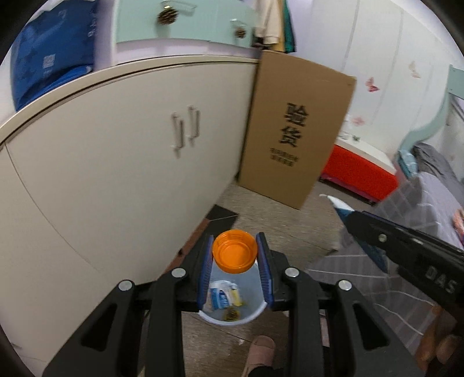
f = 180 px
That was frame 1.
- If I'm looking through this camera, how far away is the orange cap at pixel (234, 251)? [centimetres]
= 11.8
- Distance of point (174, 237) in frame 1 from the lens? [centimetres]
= 63.4
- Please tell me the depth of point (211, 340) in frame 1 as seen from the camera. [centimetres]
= 51.9
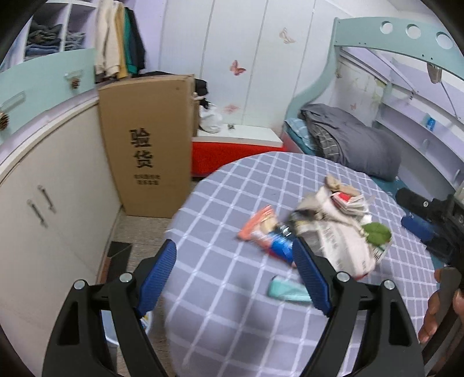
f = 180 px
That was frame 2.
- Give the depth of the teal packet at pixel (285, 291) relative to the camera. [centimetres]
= 17.1
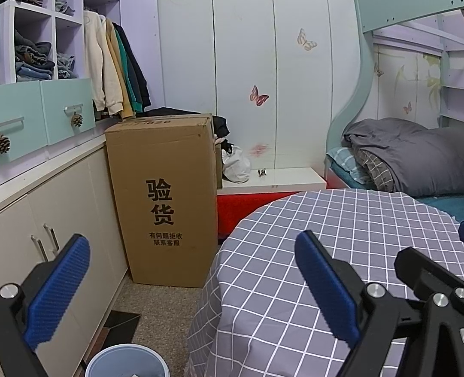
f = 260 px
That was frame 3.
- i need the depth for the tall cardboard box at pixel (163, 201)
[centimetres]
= 111.1
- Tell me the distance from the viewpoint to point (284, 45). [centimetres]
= 151.2
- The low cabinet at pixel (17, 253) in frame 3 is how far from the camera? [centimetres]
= 50.1
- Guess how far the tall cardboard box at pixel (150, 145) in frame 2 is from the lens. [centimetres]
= 76.7
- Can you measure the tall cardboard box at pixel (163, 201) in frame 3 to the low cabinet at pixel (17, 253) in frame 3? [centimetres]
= 66.9
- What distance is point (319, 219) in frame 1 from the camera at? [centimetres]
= 103.5
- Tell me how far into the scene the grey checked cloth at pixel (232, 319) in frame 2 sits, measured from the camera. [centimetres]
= 14.3
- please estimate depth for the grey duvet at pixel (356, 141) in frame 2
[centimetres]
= 94.0
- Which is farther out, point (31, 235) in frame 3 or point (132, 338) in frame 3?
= point (132, 338) in frame 3
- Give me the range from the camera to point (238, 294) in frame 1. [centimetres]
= 62.8
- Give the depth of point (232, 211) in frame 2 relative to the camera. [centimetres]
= 25.5
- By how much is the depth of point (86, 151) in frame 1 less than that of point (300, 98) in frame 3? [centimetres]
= 144.6
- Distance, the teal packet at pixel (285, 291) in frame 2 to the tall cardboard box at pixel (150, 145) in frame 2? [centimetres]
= 82.2
